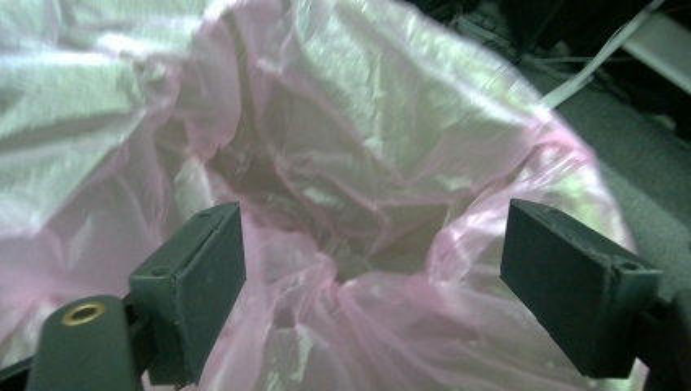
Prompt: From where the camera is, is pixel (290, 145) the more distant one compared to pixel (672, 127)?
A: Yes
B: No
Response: B

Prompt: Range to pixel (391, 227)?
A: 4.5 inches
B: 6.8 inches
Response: B

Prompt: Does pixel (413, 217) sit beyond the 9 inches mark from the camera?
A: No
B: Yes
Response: A

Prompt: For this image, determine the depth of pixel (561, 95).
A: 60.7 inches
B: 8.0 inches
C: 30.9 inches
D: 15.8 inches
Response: A

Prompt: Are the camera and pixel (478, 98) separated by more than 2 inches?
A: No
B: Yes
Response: B

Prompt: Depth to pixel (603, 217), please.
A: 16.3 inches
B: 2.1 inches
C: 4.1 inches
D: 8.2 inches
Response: C

